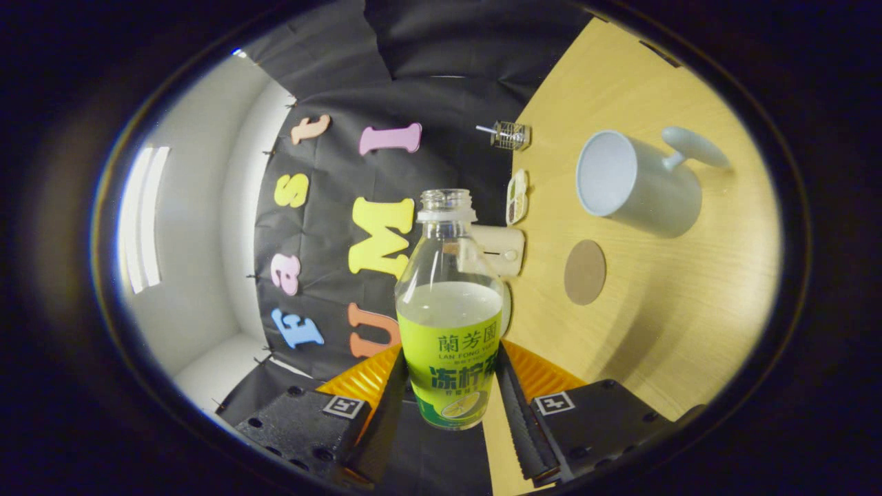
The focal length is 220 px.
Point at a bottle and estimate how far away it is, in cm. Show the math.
Location: (448, 288)
Edges: (396, 310), (501, 310)
Span in the image = 501 - 396 = 105 px
Real span ≈ 5.5 cm
Distance from the camera = focal length * real span / span in the image = 220 * 5.5 / 105 = 11.5 cm
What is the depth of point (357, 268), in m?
0.897
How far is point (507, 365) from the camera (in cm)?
10.6
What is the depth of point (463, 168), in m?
0.789
